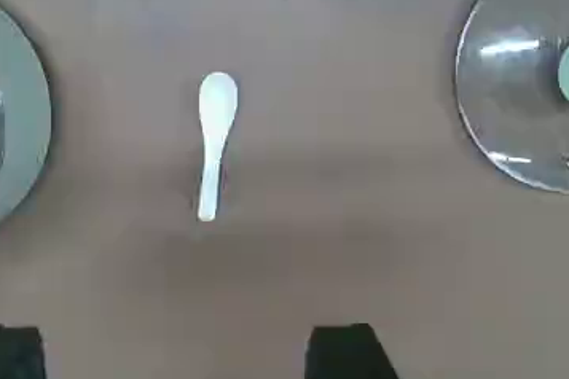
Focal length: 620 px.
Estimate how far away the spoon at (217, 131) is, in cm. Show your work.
True span ≈ 14.0 cm
Edge pixels: (216, 216), (218, 72)
Apparent span = √((218 − 216)² + (216 − 72)²) = 144 px
Depth = focal length × true span / apparent span = 620 × 14.0 / 144 = 60.3 cm
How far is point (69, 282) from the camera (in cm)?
62.2
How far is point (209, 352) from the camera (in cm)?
63.0
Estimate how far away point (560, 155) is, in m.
0.584
